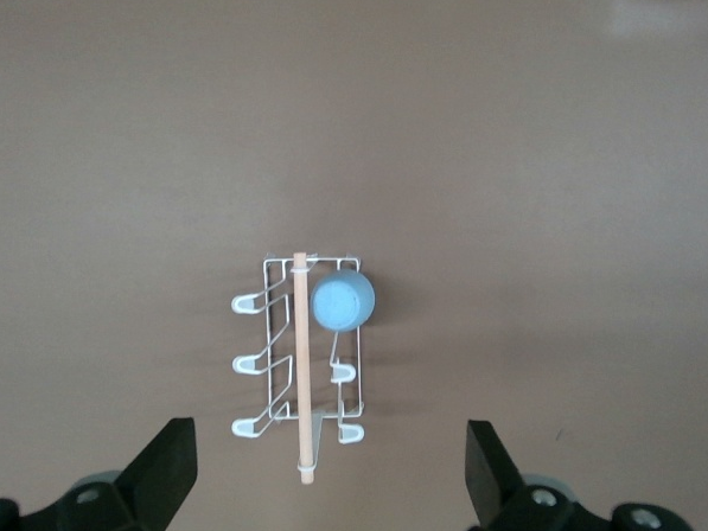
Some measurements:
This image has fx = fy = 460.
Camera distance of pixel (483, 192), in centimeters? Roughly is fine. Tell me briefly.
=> Along the camera's viewing axis, pixel (483, 192) is 66 centimeters out.
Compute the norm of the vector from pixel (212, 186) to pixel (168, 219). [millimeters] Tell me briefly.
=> The distance from pixel (212, 186) to pixel (168, 219) is 78 millimeters.
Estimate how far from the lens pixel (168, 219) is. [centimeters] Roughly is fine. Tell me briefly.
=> The depth of pixel (168, 219) is 65 centimeters.
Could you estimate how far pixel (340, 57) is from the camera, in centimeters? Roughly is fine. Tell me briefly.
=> The depth of pixel (340, 57) is 64 centimeters.
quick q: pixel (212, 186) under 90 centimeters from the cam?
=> Yes.
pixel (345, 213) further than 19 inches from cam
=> Yes.
